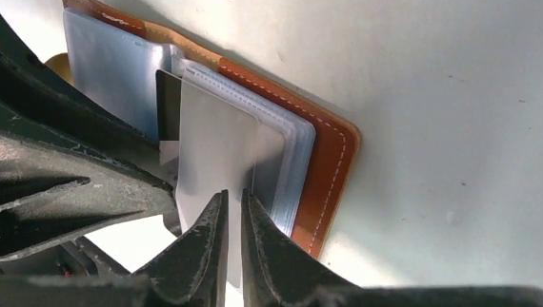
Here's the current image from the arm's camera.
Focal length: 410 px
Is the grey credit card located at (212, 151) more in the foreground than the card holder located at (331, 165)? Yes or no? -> No.
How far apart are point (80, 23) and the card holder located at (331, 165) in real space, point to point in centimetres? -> 14.3 cm.
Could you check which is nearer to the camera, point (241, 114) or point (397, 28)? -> Point (397, 28).
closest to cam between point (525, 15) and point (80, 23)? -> Point (525, 15).
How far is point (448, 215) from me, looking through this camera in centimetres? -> 11.0 cm.
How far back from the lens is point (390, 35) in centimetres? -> 10.2 cm.
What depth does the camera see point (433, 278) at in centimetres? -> 12.1 cm.
